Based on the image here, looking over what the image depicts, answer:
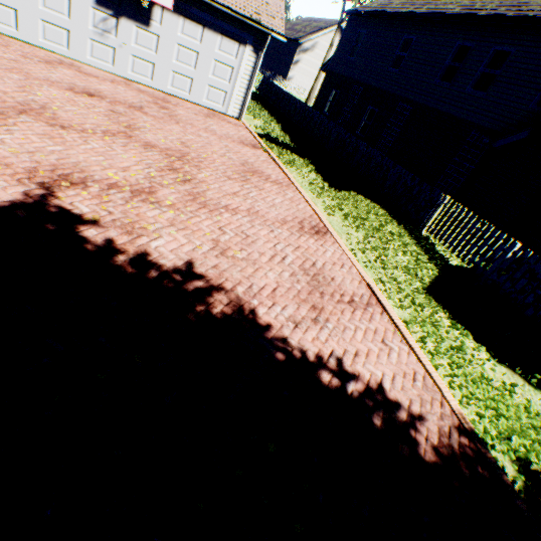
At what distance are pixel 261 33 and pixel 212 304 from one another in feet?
42.1

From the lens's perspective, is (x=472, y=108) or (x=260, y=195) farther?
(x=472, y=108)

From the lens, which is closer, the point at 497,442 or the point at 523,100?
the point at 497,442

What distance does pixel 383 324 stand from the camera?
6108 mm

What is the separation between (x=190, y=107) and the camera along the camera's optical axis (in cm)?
1317

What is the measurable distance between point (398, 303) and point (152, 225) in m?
5.27

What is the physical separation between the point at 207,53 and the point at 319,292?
11.7 meters

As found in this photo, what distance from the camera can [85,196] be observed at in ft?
17.6

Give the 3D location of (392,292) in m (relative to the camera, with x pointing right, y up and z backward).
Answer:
(2.74, -0.49, -7.26)

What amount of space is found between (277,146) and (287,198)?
203 inches

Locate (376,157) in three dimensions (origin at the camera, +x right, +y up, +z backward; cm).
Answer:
(440, 468, -1355)

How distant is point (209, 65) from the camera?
13103mm

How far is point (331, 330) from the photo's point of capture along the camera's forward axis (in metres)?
5.35

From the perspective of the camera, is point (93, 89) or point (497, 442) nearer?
point (497, 442)

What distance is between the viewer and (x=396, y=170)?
12471 millimetres

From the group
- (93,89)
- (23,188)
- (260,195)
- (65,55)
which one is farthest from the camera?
(65,55)

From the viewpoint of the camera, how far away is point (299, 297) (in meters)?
5.67

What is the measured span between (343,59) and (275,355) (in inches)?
947

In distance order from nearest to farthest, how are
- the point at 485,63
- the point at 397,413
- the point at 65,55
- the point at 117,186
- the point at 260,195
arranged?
the point at 397,413, the point at 117,186, the point at 260,195, the point at 65,55, the point at 485,63

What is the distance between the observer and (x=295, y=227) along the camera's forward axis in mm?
7708

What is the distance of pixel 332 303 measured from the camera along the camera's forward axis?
594cm

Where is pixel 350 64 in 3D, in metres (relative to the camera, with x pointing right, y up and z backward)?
(5.21, 13.38, -21.41)

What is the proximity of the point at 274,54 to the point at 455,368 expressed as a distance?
196 feet
